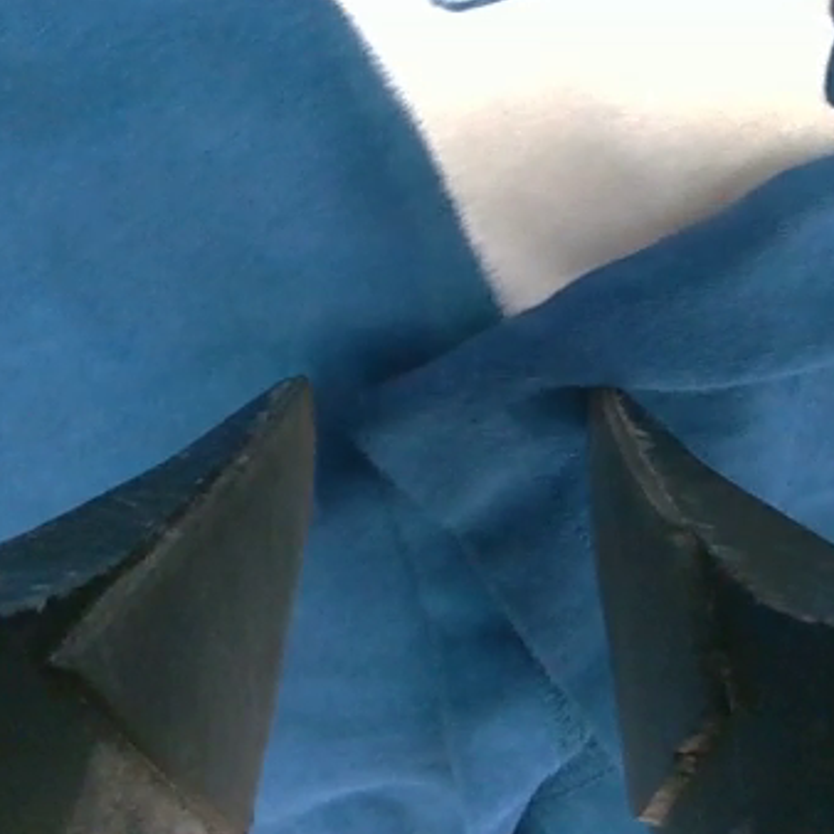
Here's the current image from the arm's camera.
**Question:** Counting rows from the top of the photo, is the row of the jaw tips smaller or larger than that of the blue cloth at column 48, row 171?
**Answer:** Larger.

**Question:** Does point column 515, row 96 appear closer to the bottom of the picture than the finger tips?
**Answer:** No.

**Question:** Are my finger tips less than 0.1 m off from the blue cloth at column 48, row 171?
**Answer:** Yes.

